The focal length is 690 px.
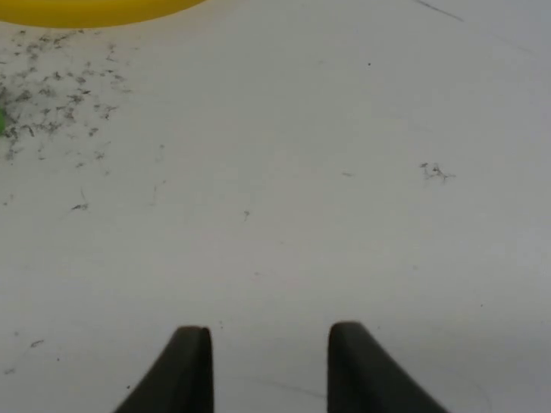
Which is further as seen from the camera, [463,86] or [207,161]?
[463,86]

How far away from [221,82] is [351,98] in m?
0.07

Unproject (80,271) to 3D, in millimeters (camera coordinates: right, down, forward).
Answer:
(-77, 26, 267)

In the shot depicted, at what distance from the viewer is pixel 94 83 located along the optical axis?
0.36 meters

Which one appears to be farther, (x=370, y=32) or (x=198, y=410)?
(x=370, y=32)

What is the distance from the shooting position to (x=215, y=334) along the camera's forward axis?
0.25 m

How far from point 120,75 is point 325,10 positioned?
0.13 metres

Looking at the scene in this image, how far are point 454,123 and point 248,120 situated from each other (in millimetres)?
100

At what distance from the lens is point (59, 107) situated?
0.34 m

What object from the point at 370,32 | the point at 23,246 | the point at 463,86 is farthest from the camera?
the point at 370,32

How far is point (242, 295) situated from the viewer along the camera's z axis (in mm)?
261

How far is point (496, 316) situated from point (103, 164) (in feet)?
0.59

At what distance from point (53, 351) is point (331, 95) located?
19.0 centimetres

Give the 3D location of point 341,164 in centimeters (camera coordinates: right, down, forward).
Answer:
(3.0, -1.9, 31.6)

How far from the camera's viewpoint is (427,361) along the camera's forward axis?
242 millimetres

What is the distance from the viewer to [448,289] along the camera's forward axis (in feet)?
0.87

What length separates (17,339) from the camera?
24.4cm

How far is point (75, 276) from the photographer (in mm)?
265

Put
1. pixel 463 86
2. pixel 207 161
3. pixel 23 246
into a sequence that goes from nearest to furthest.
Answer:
1. pixel 23 246
2. pixel 207 161
3. pixel 463 86

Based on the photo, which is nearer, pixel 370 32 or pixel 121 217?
pixel 121 217

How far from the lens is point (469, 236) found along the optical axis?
28.5 cm

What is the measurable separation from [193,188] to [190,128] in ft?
0.14

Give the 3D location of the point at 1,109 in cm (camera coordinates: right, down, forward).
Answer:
(-13.9, -4.9, 34.2)
